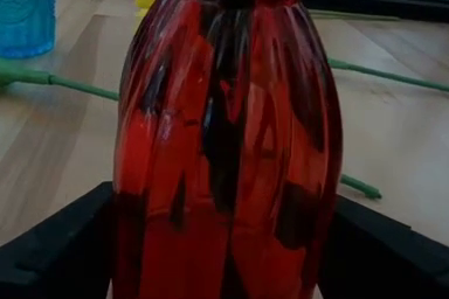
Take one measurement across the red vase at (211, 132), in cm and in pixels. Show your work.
Actual span ≈ 4.2 cm
Edges: (117, 131), (342, 134)
Span in pixels = √((342 − 117)² + (134 − 131)²) = 225 px
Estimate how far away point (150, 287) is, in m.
0.07
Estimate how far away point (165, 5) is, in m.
0.07
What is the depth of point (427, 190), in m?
0.17
